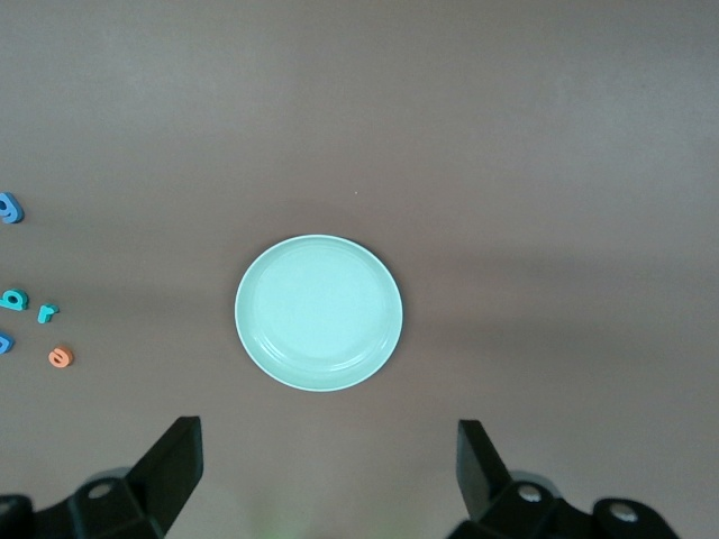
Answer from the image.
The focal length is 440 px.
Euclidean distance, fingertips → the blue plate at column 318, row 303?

0.373 m

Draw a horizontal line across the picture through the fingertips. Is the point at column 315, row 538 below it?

yes

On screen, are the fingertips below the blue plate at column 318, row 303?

yes

